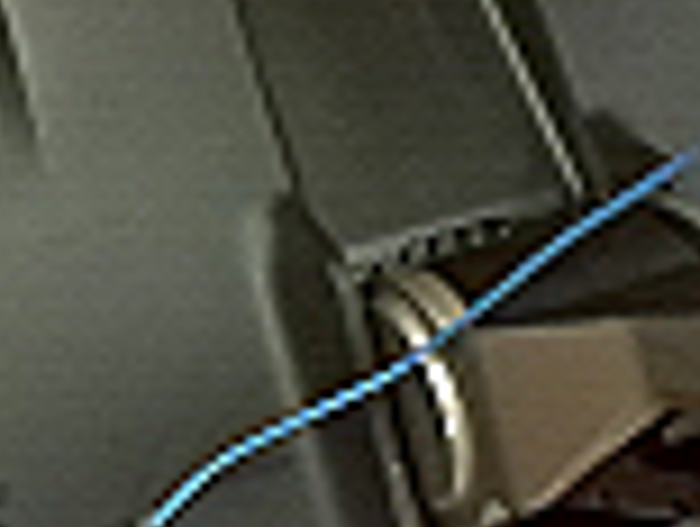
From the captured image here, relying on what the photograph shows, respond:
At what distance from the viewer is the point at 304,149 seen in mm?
467

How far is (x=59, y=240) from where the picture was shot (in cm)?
38.8

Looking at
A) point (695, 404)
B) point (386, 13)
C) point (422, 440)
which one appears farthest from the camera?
point (386, 13)

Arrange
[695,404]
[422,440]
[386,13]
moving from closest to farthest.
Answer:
1. [695,404]
2. [422,440]
3. [386,13]

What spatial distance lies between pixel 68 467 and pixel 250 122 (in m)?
0.19

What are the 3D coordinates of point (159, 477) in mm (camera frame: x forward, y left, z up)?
(393, 92, -102)

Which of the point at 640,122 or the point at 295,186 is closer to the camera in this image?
the point at 295,186

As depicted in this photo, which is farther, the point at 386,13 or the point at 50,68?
the point at 386,13

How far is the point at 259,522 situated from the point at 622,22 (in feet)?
1.25

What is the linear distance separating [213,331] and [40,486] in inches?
4.21

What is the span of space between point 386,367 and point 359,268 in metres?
0.06

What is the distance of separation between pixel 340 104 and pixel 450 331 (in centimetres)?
18.5

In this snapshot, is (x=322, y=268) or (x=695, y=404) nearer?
(x=695, y=404)

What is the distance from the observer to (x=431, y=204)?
49.3 centimetres

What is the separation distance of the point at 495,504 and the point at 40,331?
21.9cm

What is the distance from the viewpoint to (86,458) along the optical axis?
1.265 ft

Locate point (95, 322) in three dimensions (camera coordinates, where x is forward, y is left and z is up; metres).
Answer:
(0.393, 0.124, -0.029)

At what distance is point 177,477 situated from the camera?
39.4cm

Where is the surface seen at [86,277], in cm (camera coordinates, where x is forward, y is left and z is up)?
(39.2, 12.9, -0.7)

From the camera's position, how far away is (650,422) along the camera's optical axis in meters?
0.28

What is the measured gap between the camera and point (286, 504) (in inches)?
15.38

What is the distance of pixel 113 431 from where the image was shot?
390 millimetres

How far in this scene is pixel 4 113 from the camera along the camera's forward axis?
38.7cm
